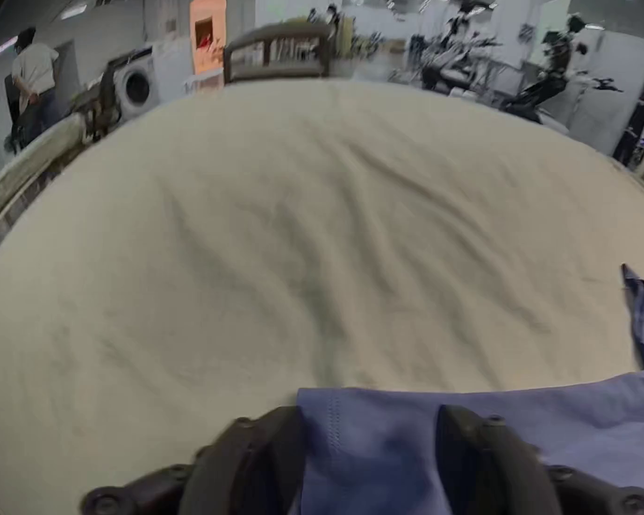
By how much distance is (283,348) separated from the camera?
13.9cm

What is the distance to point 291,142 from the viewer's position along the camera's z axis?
33.3cm

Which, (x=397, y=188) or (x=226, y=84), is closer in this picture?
(x=397, y=188)

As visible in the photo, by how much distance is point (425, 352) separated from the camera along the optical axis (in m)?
0.13

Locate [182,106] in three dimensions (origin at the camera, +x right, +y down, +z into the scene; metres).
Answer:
(-0.427, -0.449, 0.648)

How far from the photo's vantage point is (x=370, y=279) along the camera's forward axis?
0.558 ft

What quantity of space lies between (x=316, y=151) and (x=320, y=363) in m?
0.26

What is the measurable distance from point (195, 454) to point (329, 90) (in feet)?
2.35

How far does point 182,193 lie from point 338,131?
22.6cm

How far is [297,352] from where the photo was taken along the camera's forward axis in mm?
137

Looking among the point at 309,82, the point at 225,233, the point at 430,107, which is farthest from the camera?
the point at 309,82

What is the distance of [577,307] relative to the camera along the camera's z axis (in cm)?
14.4

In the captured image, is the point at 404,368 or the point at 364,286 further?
the point at 364,286

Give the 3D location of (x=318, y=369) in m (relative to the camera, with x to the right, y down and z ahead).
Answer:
(-0.003, 0.058, 0.130)

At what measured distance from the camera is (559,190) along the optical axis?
11.06 inches

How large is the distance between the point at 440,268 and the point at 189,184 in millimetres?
271

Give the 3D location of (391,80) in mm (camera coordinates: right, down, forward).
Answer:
(947, -2862, 3552)

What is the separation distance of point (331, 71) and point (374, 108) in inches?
40.91

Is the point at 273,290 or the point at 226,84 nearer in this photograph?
the point at 273,290

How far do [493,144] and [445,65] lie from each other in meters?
3.87

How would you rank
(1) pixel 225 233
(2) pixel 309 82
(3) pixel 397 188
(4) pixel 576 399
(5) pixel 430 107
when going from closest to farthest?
(4) pixel 576 399
(1) pixel 225 233
(3) pixel 397 188
(5) pixel 430 107
(2) pixel 309 82

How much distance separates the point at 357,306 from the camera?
156 mm

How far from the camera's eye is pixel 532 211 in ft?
0.77
